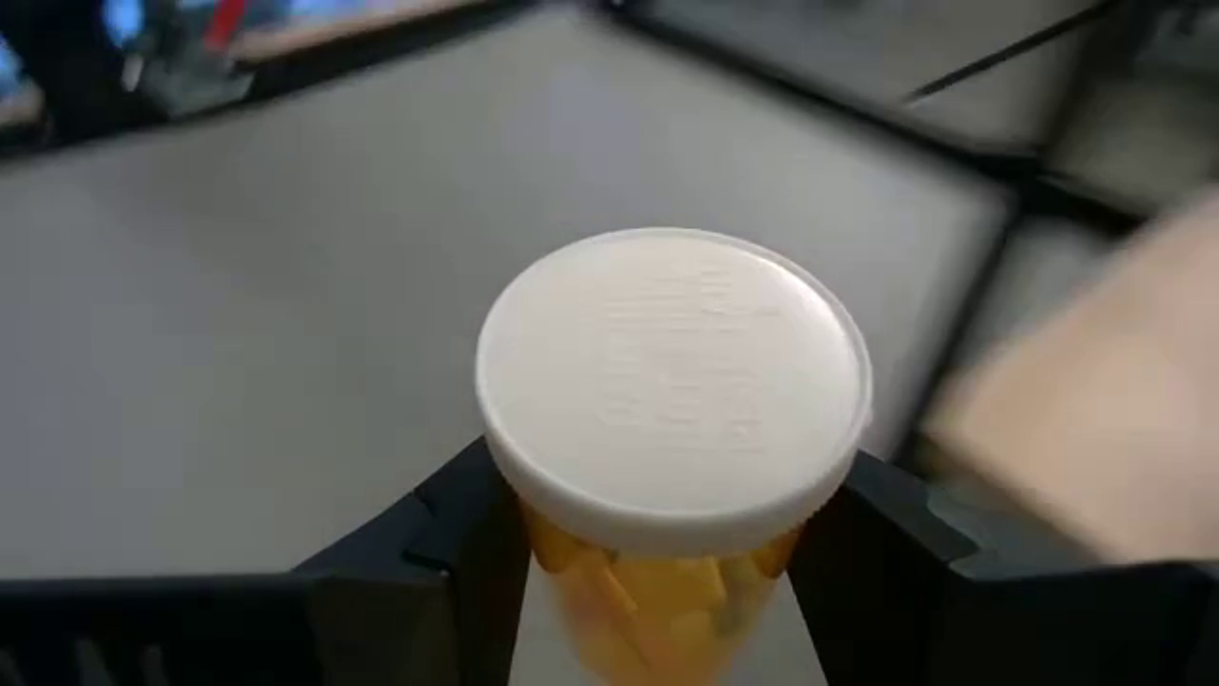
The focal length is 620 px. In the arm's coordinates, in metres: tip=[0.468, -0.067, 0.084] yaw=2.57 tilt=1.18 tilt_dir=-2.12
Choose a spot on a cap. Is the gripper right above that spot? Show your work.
Cap: pixel (671, 391)
Spot straight below the gripper: (667, 446)
Error right in the picture ≈ 0.000 m
Error up in the picture ≈ -0.017 m, after correcting for the viewing angle (in raw pixels, the point is above the landing spot)
Picture right, in the arm's axes = (cos(yaw), sin(yaw)) = (cos(2.57), sin(2.57)) = (-0.841, 0.541)
Picture up, in the arm's axes = (-sin(yaw), cos(yaw)) = (-0.541, -0.841)
Move = error right × picture right + error up × picture up = 0.000 × (-0.841, 0.541) + (-0.017) × (-0.541, -0.841) = (0.009, 0.014) m
Target = tip + move = (0.468, -0.067) + (0.009, 0.014) = (0.477, -0.053) m
Length of the move = √(0.009² + 0.014²) = 0.017 m
Lined up (within 0.02 m)? 0.017 < 0.02, so yes
